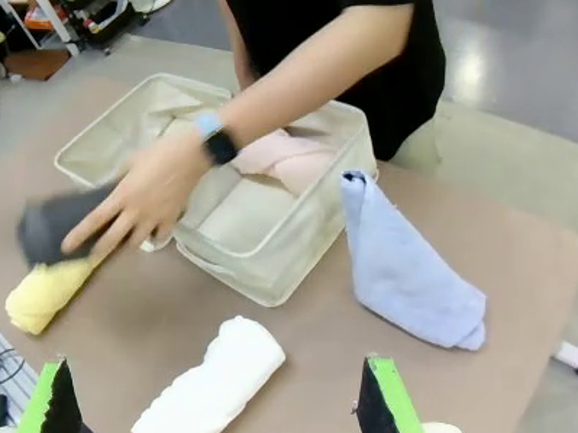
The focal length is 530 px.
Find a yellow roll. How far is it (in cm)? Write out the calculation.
Location: (35, 303)
Opposite edges: (30, 273), (65, 304)
Apparent span = √((65 − 30)² + (304 − 273)²) = 47 px
Real span ≈ 7.6 cm
Distance from the camera = focal length × real span ÷ apparent span = 530 × 7.6 ÷ 47 = 85.7 cm
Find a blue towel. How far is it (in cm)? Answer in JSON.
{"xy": [404, 281], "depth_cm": 59.6}
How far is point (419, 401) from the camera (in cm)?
58.1
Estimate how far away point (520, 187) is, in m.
1.720
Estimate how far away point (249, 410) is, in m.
0.650
